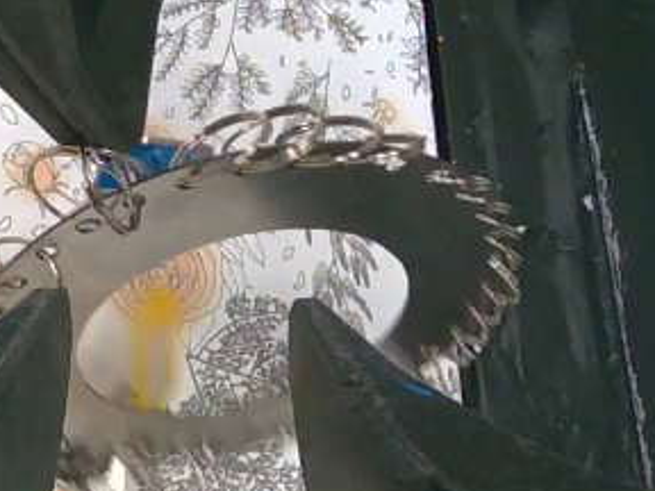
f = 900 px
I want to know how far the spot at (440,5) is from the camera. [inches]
Around 14.9 inches.

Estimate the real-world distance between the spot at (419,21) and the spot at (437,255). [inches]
Around 7.1 inches.

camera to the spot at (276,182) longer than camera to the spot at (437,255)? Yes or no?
No.

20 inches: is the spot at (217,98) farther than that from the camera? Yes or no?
No.

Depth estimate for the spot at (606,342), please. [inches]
Around 14.1 inches.

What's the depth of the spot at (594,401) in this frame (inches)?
Around 13.7 inches.

